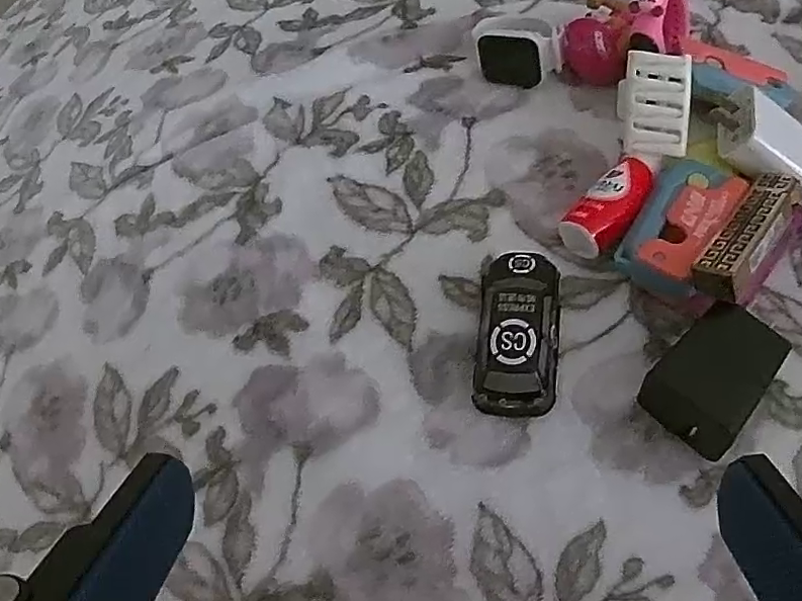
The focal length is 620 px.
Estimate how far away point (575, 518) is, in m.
0.22
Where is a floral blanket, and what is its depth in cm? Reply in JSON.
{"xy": [204, 204], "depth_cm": 33.3}
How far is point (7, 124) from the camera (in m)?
0.43
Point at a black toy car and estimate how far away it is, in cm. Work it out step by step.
Position in the image: (514, 378)
Endpoints: (479, 332), (558, 336)
Span in the image = sqrt((558 - 479)^2 + (336 - 332)^2) = 79 px
Physical span ≈ 3.1 cm
Distance = focal length * physical span / span in the image = 620 * 3.1 / 79 = 24.3 cm
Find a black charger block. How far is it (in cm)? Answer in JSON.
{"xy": [705, 388], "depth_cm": 21.3}
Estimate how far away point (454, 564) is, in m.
0.22
